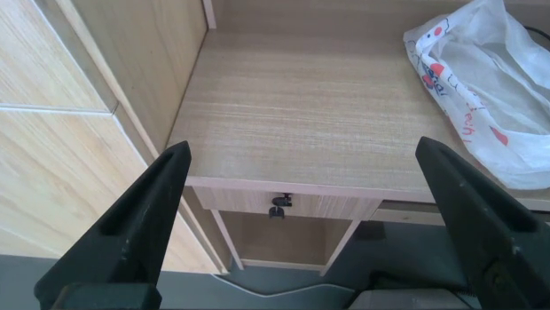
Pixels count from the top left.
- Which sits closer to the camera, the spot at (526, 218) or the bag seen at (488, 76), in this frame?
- The spot at (526, 218)
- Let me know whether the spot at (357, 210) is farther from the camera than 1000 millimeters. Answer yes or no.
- No
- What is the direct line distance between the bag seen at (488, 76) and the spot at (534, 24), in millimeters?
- About 238 millimeters
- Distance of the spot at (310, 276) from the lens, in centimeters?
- About 98.1 centimeters
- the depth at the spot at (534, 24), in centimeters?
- About 60.1 centimeters
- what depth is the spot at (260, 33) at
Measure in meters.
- About 0.563 meters
